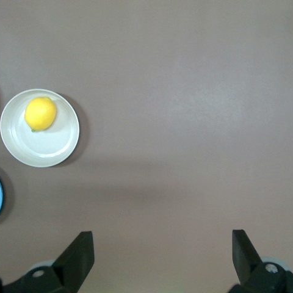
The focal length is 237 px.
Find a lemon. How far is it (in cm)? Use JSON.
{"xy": [41, 113], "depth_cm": 55.4}
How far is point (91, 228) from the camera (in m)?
0.64
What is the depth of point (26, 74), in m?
0.60
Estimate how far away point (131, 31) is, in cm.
59.7
